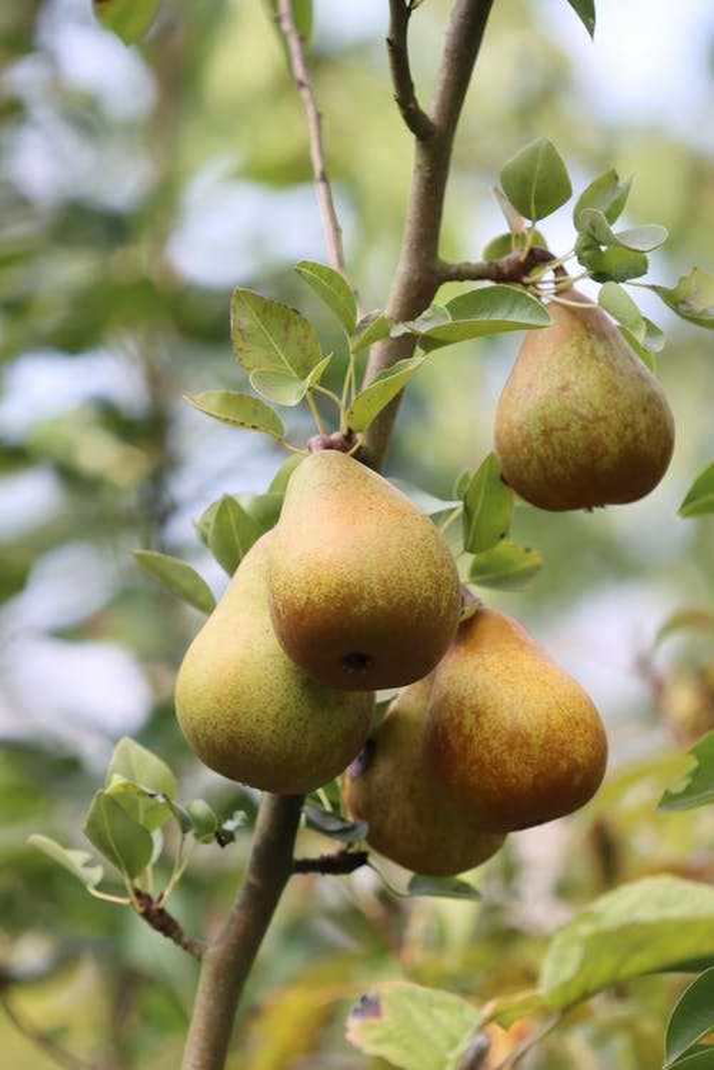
[request] What's the grasp width for the ripe pear at pixel (262, 698), in cm?
[reply] Around 7.3 centimeters.
[request] Please estimate how far the green leaf at pixel (486, 316) lies from the thin twig at pixel (167, 923). [cm]
[reply] Around 26.5 centimeters.
